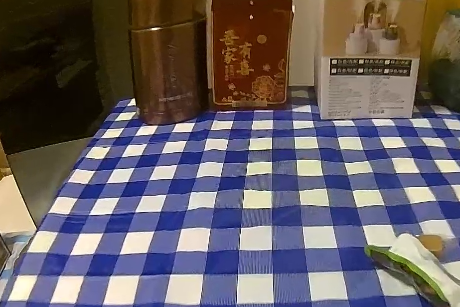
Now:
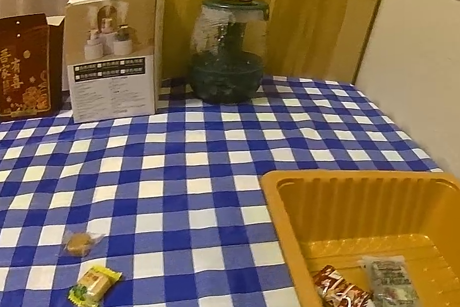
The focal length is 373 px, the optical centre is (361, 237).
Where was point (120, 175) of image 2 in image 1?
[423, 177]
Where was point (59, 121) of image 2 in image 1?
[299, 115]
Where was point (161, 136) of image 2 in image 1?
[437, 141]
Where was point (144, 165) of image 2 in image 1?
[441, 169]
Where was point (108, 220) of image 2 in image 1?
[444, 222]
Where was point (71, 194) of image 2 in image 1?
[376, 193]
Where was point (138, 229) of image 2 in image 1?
out of view
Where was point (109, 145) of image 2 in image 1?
[386, 145]
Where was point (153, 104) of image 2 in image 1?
[411, 107]
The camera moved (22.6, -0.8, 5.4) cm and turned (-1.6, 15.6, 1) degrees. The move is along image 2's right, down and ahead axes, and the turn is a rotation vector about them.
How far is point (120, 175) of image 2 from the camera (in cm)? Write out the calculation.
In image 1: (423, 177)
Lens distortion: too large to triangulate
Depth ≈ 35.1 cm
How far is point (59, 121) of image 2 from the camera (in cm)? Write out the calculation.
In image 1: (299, 115)
Lens distortion: too large to triangulate
Depth ≈ 38.8 cm
